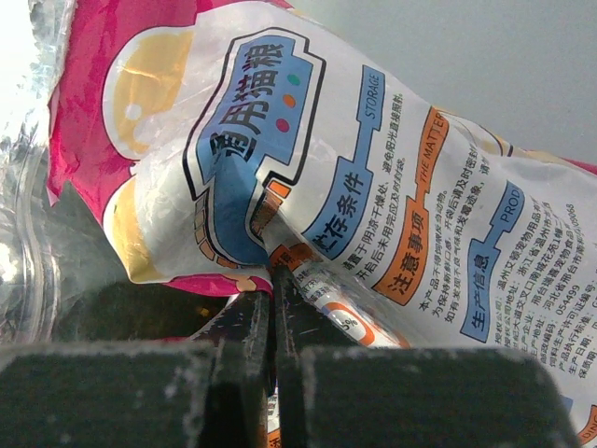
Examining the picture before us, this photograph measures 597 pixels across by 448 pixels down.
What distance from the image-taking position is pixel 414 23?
33.2 centimetres

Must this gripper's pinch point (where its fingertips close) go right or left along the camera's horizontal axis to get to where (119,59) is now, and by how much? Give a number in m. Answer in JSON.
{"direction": "left", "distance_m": 0.045}

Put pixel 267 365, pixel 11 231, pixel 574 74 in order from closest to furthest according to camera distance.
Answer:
pixel 267 365 < pixel 11 231 < pixel 574 74

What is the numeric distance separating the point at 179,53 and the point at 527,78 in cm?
28.5

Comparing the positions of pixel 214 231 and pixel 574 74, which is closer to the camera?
pixel 214 231

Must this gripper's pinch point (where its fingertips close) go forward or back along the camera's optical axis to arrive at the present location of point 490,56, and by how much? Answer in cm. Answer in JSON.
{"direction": "forward", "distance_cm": 16.7}

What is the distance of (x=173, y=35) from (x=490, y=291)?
0.131 m

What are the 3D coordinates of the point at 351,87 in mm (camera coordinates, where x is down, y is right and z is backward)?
(-40, 15, -118)

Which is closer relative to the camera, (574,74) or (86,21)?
(86,21)

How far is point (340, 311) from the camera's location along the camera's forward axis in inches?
4.53

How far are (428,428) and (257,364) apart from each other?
0.038 meters

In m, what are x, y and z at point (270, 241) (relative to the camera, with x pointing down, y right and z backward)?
(0.005, -0.008, -0.118)

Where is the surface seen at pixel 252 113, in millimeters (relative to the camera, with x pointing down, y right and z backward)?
(-29, -12, -105)

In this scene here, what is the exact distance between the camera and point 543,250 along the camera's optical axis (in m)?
0.145

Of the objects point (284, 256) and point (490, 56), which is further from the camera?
point (490, 56)

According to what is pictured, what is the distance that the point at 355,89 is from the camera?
0.119m

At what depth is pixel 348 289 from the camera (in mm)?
119

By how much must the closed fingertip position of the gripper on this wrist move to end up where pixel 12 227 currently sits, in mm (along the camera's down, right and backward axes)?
(-16, -147, -60)

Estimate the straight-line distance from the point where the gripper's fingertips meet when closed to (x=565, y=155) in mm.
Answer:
261

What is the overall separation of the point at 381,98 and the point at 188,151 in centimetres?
6.0

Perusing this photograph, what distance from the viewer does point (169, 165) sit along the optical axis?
10.2 centimetres

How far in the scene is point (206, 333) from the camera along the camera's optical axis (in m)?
0.085

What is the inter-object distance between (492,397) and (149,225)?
0.093 m

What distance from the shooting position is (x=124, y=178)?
0.113 meters

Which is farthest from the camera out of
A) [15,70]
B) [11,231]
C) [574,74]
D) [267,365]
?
[15,70]

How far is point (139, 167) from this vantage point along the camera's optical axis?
0.110 m

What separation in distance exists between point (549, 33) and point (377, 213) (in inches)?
11.31
